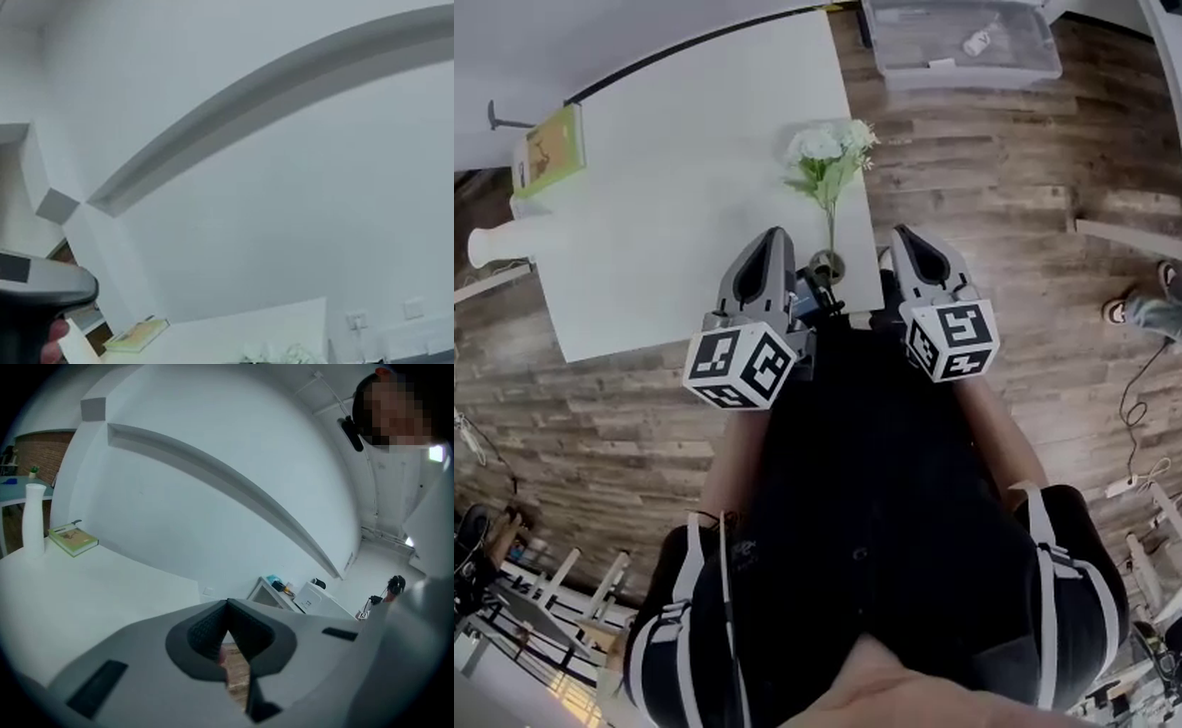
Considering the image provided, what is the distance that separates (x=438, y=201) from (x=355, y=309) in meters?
0.583

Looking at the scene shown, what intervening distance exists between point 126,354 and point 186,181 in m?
0.796

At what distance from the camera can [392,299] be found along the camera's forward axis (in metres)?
0.707

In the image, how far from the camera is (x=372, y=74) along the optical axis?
75.3 centimetres

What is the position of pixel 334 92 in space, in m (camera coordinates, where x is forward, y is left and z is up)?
(0.817, -0.395, 0.361)

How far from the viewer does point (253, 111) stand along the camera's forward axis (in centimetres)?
96.7

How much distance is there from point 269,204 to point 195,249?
0.469 meters

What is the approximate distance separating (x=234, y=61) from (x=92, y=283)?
0.884 meters

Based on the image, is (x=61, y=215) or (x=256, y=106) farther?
(x=61, y=215)

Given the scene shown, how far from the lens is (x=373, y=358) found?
72.4 cm

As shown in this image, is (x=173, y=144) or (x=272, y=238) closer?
(x=272, y=238)

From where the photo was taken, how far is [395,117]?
2.358 ft

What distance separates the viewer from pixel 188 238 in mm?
1152

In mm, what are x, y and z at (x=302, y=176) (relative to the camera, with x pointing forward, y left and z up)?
(883, -299, 29)

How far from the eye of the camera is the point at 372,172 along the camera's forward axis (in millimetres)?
762

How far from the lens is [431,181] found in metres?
0.658

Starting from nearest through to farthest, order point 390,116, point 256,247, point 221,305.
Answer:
point 390,116
point 256,247
point 221,305

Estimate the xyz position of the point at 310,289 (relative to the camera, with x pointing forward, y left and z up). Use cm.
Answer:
(87.6, -37.2, -46.9)

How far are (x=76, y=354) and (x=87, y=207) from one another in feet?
3.257

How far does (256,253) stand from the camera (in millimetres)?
985

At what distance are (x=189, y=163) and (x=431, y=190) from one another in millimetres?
1041

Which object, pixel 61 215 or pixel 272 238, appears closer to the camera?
pixel 272 238

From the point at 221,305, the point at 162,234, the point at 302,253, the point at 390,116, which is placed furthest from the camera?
the point at 162,234
